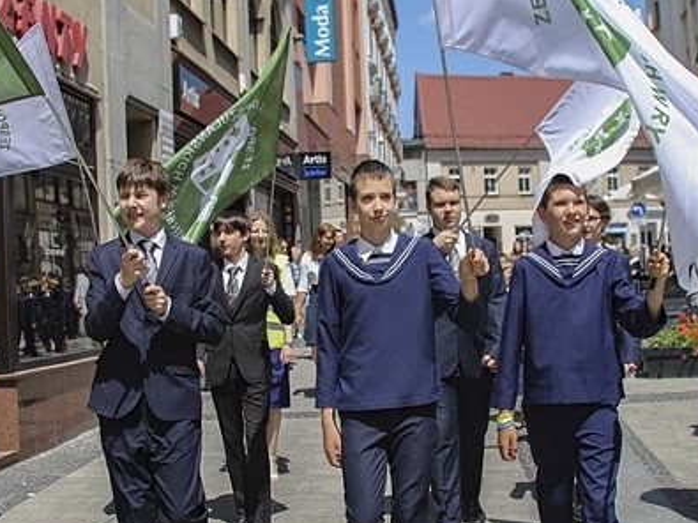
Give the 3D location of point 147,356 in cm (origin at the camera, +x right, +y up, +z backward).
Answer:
(-83, -39, -432)

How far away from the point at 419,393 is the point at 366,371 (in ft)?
0.74

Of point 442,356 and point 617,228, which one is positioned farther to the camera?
point 617,228

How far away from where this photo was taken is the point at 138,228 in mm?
4459

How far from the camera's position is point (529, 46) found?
14.4ft

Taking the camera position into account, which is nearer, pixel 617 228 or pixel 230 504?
pixel 230 504

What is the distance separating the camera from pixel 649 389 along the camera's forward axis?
1149 cm

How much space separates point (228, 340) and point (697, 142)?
3.33 meters

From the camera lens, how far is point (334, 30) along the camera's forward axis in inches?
1070

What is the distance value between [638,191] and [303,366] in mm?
5736

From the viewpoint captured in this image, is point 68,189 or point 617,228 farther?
point 617,228

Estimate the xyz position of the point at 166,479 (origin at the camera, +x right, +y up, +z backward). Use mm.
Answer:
(-752, -905, -4322)

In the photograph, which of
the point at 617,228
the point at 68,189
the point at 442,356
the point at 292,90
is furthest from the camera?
the point at 617,228

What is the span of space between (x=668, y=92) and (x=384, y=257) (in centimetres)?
130

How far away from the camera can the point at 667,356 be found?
12.2 metres

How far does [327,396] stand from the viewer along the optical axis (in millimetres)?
4193

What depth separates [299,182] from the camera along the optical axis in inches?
1020

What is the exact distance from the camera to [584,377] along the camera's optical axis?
13.4 ft

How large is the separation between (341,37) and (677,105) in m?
31.3

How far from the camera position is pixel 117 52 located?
36.6 ft

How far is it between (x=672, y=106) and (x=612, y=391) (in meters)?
1.16

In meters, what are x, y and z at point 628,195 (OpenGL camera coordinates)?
(4.35, 1.03, -15.83)

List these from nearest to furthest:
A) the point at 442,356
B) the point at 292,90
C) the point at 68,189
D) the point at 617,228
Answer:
the point at 442,356 → the point at 68,189 → the point at 292,90 → the point at 617,228
